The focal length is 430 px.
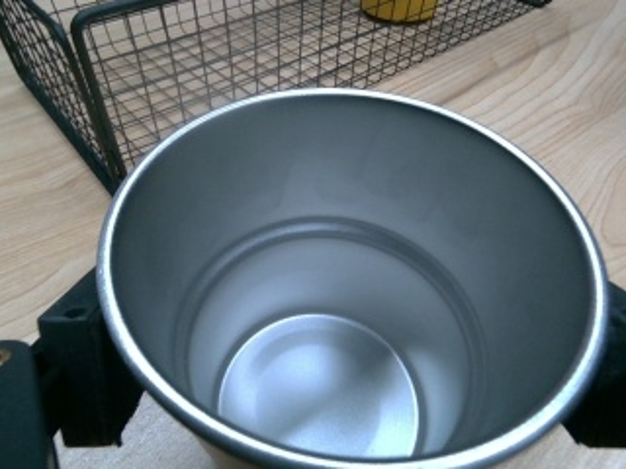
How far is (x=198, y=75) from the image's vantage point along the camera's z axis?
10.33 inches

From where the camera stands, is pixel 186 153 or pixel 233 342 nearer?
pixel 186 153

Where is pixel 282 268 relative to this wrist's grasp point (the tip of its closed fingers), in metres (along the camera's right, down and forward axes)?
(-0.011, 0.002, 0.004)

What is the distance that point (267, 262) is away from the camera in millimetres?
112

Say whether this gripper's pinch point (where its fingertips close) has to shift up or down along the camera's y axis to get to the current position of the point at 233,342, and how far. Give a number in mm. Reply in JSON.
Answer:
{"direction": "down", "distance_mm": 24}

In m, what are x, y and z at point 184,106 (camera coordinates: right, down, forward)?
(-0.073, -0.073, 0.238)

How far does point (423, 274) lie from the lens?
0.346ft

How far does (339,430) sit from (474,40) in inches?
11.79

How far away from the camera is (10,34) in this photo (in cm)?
22.7

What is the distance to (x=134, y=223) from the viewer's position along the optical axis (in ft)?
0.213

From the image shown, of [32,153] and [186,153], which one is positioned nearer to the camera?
[186,153]

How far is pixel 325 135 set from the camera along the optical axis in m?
0.091

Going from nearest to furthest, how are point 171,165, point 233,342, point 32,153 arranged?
point 171,165, point 233,342, point 32,153

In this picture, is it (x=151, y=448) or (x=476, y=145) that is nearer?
(x=476, y=145)

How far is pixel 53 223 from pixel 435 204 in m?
0.161

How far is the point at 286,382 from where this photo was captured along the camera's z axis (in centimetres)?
12.4

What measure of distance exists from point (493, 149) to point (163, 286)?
0.066 metres

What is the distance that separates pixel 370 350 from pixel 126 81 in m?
0.223

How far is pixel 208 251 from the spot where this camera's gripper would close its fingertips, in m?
0.034

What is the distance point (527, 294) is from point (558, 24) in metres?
0.348

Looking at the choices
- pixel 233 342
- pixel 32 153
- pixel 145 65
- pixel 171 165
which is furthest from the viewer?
pixel 145 65

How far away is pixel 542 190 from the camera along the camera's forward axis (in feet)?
0.234

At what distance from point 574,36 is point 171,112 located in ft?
0.975

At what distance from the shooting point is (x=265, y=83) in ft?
0.853

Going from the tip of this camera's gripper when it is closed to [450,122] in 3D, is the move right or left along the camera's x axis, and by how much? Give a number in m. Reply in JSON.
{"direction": "right", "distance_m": 0.023}

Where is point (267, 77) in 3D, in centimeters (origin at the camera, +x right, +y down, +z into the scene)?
(-2.9, -9.8, 26.4)

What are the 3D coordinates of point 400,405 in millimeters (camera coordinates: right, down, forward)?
(24, 47, 118)
